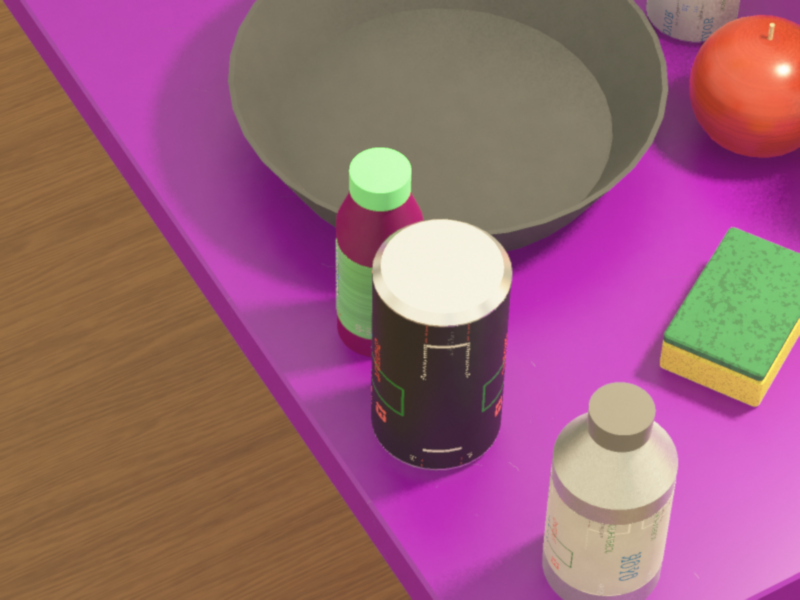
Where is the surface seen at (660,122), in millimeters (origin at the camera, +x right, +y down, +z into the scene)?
(140, -95, 1374)

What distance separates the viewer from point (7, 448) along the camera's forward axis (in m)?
2.18

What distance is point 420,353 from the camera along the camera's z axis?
3.956 feet

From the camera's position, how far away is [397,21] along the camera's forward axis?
1.48 meters

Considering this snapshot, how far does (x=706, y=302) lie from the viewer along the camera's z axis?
131.6cm

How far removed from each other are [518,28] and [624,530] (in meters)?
0.40

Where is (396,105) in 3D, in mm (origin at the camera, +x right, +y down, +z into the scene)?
(-2, -109, 1436)

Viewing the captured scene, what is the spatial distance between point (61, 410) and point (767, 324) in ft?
3.35

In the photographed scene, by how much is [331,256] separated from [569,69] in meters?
0.19

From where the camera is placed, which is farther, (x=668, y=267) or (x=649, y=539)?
(x=668, y=267)

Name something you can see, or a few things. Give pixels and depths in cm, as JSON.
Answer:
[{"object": "bottle", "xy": [609, 499], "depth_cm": 116.0}, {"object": "pan", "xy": [453, 102], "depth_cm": 143.9}]

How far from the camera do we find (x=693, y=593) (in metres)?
1.24

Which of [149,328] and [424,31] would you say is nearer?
[424,31]

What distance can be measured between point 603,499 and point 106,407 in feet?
3.62

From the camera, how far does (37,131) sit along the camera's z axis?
241.8 cm

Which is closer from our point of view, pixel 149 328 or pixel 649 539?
pixel 649 539

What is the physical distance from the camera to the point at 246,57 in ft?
4.63

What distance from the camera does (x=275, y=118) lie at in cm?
142.3
